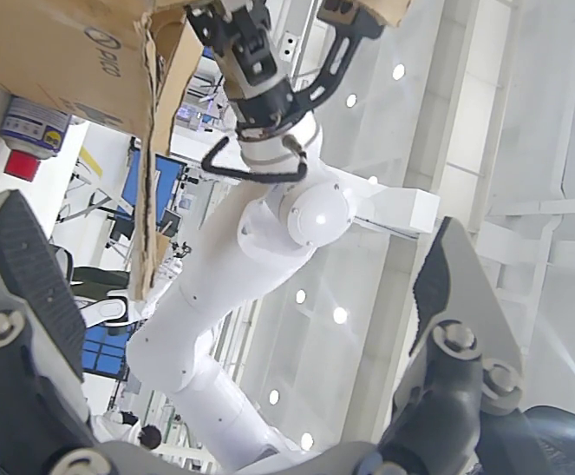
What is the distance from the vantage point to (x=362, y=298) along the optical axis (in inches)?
231.43

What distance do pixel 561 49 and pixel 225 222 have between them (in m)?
5.68

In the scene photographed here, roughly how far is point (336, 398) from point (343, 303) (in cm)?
128.5

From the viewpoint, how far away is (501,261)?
5.14m

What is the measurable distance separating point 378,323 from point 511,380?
589.9 centimetres

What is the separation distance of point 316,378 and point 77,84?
626.1 cm

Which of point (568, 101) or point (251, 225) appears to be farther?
point (568, 101)

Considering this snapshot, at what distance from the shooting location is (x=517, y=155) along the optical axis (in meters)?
5.15

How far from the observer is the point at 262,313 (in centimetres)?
658.8

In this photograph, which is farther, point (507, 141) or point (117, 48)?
point (507, 141)

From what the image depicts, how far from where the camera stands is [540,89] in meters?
4.93

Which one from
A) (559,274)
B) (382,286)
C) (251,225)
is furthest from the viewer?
(382,286)

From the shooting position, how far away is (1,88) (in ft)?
1.21

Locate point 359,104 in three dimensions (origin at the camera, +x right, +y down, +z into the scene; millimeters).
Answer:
(1072, -1978, 6194)

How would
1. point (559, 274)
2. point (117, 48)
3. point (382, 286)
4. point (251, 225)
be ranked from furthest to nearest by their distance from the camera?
point (382, 286) → point (559, 274) → point (251, 225) → point (117, 48)

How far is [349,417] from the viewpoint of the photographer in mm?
5820

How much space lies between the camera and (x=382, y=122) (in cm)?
588.6

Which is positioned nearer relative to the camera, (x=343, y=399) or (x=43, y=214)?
(x=43, y=214)

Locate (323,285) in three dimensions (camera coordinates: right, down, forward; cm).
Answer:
(51.8, 69.1, 626.7)

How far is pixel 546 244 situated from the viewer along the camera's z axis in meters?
4.74

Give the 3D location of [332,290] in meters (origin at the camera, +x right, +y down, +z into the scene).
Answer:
(0.646, 0.755, 6.184)

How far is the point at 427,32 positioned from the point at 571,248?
321.4 centimetres

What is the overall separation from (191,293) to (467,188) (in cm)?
553.7
